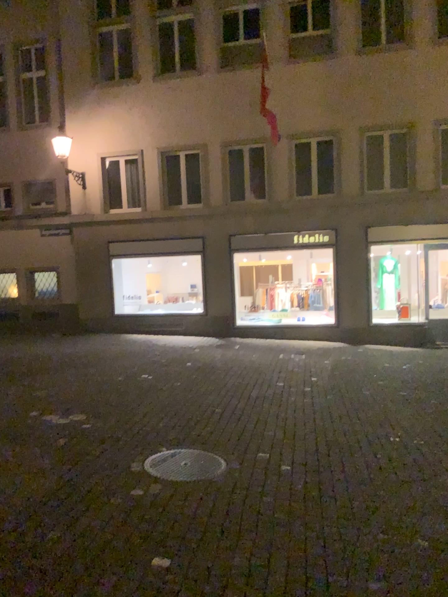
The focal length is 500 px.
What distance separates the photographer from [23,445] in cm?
448

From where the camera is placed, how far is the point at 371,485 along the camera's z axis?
416cm

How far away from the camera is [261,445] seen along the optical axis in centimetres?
489

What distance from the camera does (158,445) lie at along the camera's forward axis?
4.73m

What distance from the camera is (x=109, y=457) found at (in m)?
4.42

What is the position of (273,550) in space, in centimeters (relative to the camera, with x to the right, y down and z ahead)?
(31, 163, 314)

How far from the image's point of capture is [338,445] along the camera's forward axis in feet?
16.4

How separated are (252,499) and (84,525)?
1257 millimetres

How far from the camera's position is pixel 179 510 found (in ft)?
11.9

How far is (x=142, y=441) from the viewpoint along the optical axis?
4.80 m

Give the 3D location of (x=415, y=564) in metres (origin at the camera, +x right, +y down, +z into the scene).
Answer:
(1.15, 1.64, 3.00)

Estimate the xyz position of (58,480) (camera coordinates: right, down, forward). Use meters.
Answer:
(-1.30, 1.49, 3.93)

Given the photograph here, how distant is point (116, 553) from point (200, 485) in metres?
1.11

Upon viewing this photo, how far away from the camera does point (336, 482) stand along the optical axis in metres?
4.18
